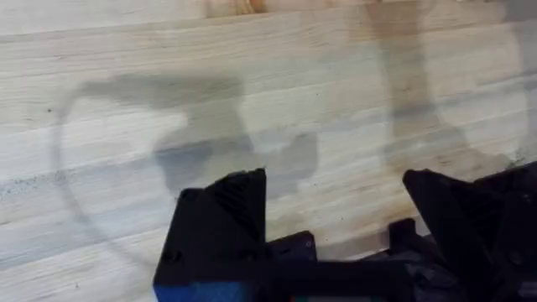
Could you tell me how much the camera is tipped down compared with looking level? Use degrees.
About 70 degrees.
